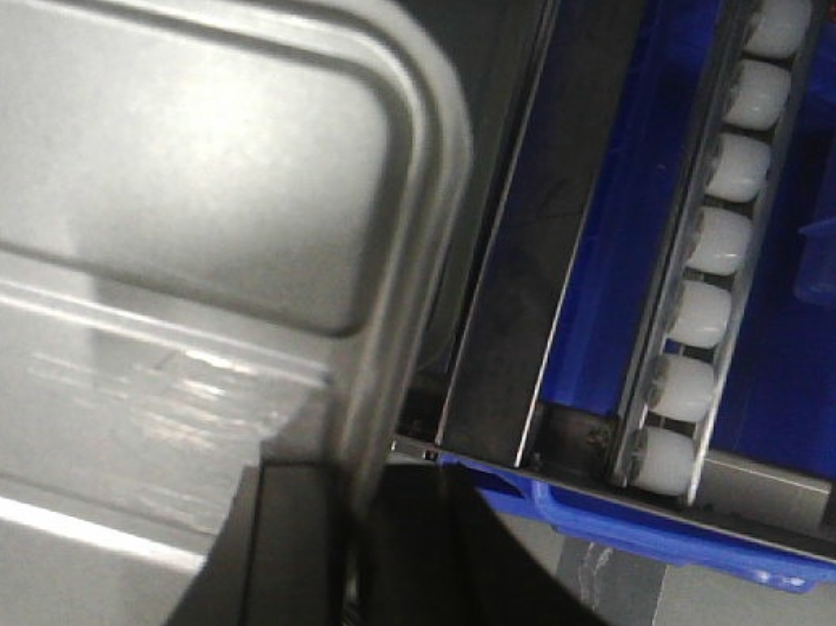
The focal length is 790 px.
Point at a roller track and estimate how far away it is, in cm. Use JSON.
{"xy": [722, 219], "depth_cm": 37.6}
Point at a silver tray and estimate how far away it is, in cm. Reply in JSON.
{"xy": [103, 219], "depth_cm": 11.9}
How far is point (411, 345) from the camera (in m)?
0.115
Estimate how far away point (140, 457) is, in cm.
13.1
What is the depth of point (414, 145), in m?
0.108
